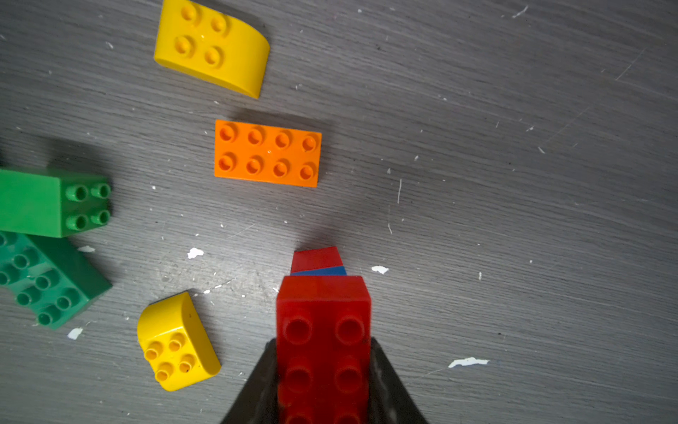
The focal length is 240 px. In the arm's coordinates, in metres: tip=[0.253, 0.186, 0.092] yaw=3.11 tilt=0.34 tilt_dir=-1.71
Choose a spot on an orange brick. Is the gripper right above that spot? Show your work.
Orange brick: pixel (265, 153)
Spot straight below the gripper: (328, 349)
Offset right in the picture ≈ -0.036 m
Offset up in the picture ≈ 0.077 m
Picture right, in the arm's axes = (cos(yaw), sin(yaw)) = (cos(3.11), sin(3.11)) = (-1.000, 0.032)
Picture up, in the arm's axes = (-sin(yaw), cos(yaw)) = (-0.032, -1.000)
Move = offset right * picture right + offset up * picture up = -0.036 * (-1.000, 0.032) + 0.077 * (-0.032, -1.000) = (0.034, -0.078) m
Target = tip + move = (0.253, 0.186) + (0.034, -0.078) = (0.287, 0.108) m
Distance to move = sqrt(0.034^2 + (-0.078)^2) = 0.085 m
Lined up (within 0.02 m)? 0.085 >= 0.02, so no
